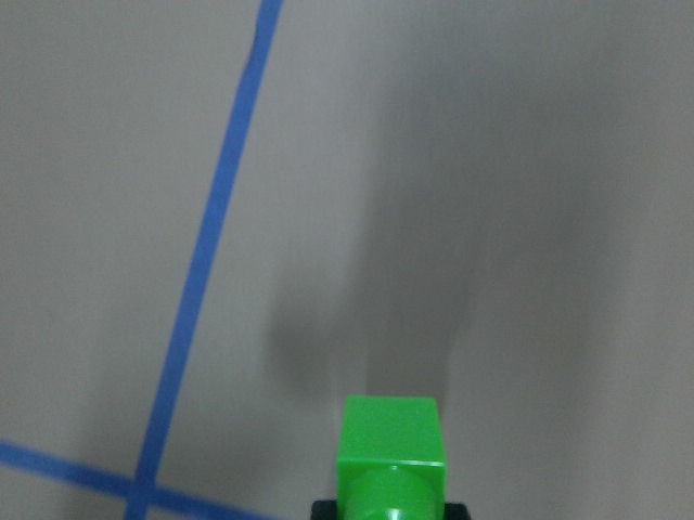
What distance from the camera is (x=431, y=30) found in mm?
246

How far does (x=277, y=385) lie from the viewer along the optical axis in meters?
0.237

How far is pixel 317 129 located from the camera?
244mm

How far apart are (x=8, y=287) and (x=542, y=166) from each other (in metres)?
0.264

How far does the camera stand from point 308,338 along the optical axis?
0.238 m

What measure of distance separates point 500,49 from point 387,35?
0.056 metres

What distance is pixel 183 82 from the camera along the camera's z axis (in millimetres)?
245

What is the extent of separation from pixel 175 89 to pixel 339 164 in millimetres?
88

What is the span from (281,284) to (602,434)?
167 millimetres

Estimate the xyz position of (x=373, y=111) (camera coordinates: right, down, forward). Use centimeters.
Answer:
(1.2, -7.2, 24.4)

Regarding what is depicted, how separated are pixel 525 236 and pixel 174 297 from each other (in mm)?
170

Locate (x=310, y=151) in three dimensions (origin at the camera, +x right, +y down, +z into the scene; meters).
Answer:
(-0.018, -0.052, 0.243)

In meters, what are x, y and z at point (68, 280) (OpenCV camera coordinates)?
(-0.134, 0.010, 0.240)

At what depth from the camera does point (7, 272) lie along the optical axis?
241 millimetres

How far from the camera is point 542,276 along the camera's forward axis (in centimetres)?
23.8

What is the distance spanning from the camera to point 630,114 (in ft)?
0.799

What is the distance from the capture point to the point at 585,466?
23.7 cm

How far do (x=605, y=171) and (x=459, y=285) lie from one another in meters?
0.090
